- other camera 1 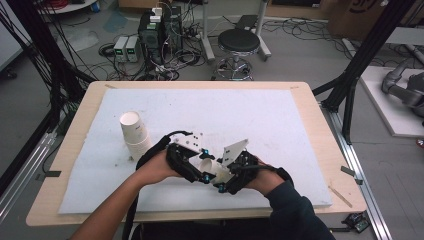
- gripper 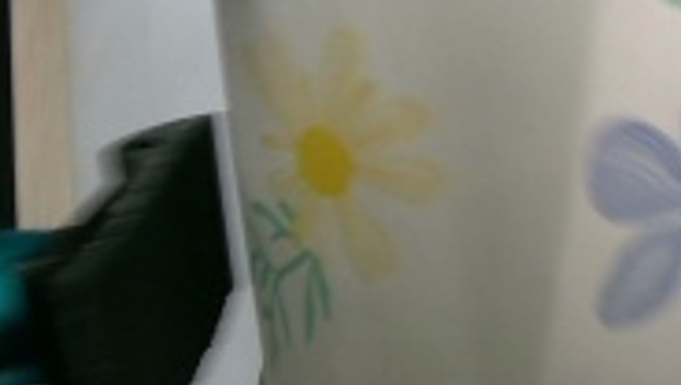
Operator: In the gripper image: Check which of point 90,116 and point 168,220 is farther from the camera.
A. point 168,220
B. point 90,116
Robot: B. point 90,116
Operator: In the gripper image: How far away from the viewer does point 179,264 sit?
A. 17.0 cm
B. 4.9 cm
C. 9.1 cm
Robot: C. 9.1 cm
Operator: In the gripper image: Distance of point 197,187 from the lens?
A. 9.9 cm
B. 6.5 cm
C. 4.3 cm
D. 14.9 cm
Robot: A. 9.9 cm
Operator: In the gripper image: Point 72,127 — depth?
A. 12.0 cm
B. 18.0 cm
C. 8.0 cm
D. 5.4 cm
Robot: B. 18.0 cm
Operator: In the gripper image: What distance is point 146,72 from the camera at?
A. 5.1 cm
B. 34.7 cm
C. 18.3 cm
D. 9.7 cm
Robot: C. 18.3 cm
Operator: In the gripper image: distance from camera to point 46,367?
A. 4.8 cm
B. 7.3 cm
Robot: B. 7.3 cm
